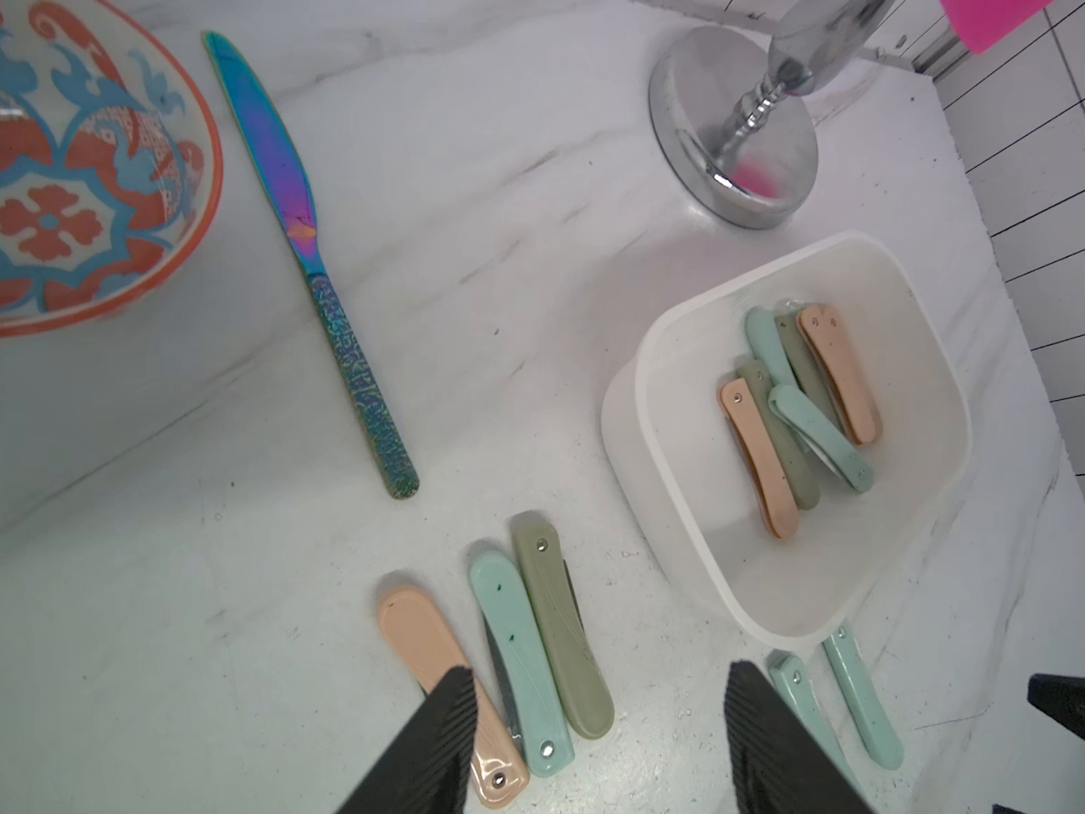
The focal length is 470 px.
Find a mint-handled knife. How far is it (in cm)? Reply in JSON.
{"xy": [270, 146], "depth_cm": 21.7}
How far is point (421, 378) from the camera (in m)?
0.229
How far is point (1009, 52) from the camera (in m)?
0.524
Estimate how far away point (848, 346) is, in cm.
34.4
